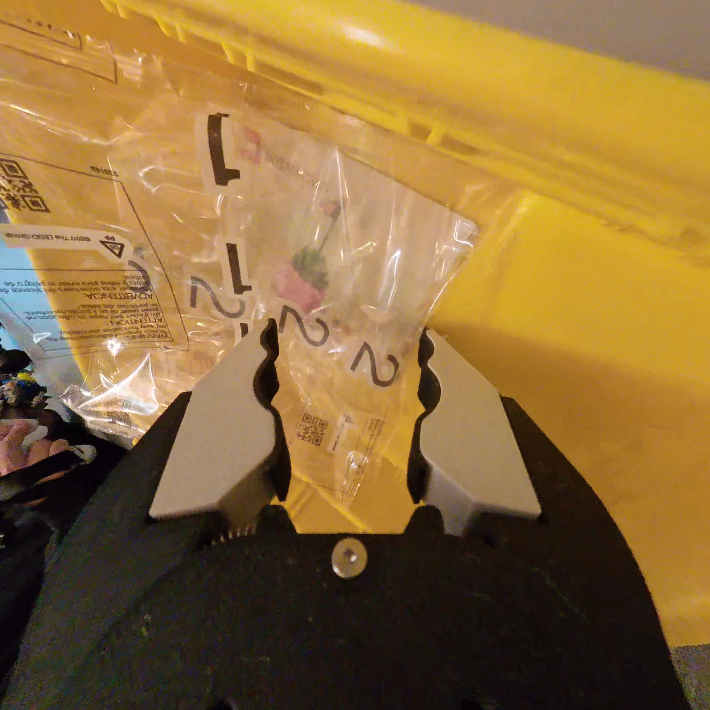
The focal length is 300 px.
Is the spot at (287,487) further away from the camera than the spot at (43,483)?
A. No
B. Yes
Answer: A.
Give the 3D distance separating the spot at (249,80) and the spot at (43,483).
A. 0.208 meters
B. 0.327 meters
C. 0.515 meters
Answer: C.
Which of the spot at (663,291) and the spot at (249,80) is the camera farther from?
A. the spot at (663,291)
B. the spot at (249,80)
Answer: B.
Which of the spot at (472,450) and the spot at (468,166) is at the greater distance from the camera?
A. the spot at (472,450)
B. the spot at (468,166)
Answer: B.
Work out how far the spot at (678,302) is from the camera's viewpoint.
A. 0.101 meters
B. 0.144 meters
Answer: A.
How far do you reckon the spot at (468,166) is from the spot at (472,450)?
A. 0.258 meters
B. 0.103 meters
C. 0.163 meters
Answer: B.
